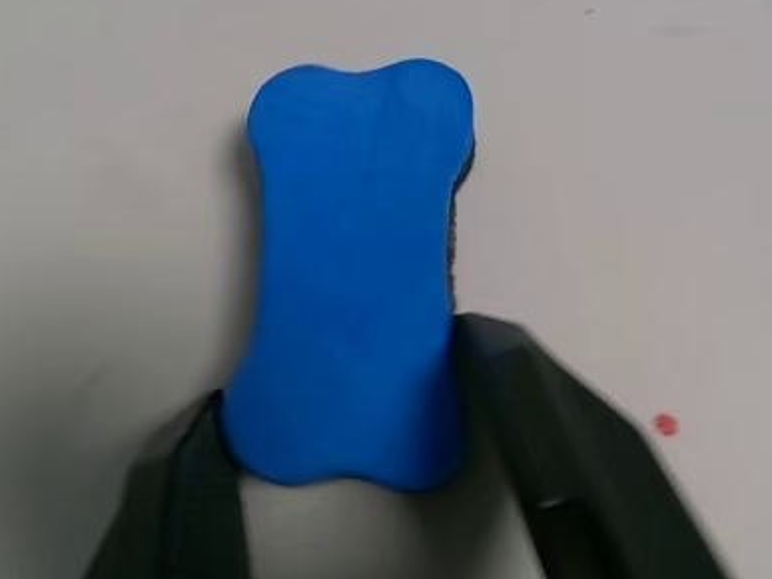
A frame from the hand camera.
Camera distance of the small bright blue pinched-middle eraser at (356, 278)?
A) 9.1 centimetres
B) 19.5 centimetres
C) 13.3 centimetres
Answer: C) 13.3 centimetres
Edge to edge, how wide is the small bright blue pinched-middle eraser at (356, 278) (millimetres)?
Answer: 32 millimetres.
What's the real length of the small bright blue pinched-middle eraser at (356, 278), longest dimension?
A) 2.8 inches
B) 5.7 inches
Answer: A) 2.8 inches
